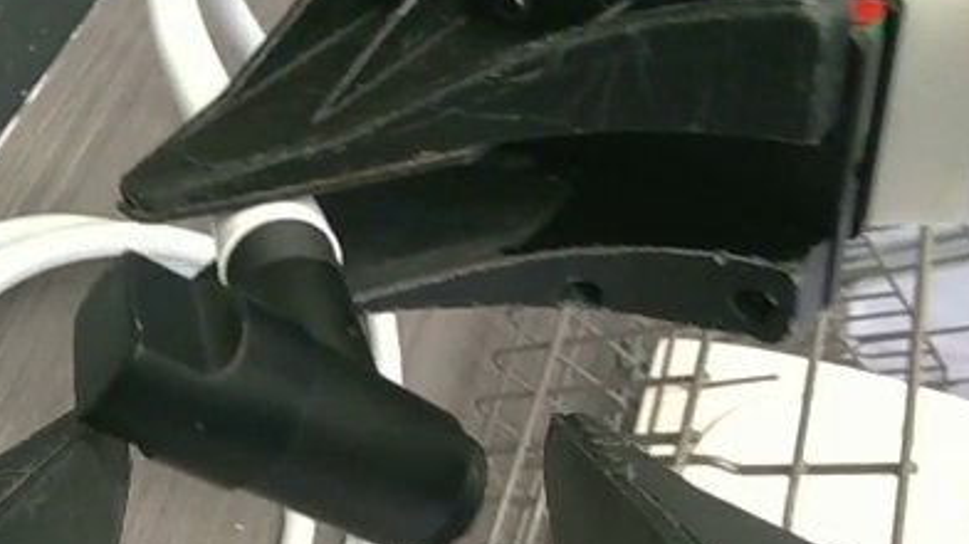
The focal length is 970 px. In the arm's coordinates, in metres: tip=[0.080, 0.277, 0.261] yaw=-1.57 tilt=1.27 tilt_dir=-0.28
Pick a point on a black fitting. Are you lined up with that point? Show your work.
Black fitting: pixel (201, 377)
Going straight down, the gripper lands at: (331, 437)
Error right in the picture ≈ -0.034 m
Error up in the picture ≈ 0.002 m
Picture right, in the arm's axes = (cos(yaw), sin(yaw)) = (cos(-1.57), sin(-1.57)) = (0.001, -1.000)
Picture up, in the arm's axes = (-sin(yaw), cos(yaw)) = (1.000, 0.001)
Move = error right × picture right + error up × picture up = -0.034 × (0.001, -1.000) + 0.002 × (1.000, 0.001) = (0.002, 0.034) m
Goal = tip + move = (0.080, 0.277) + (0.002, 0.034) = (0.082, 0.311) m
Distance to move = √(0.002² + 0.034²) = 0.034 m
Lined up (within 0.02 m)? 0.034 ≥ 0.02, so no
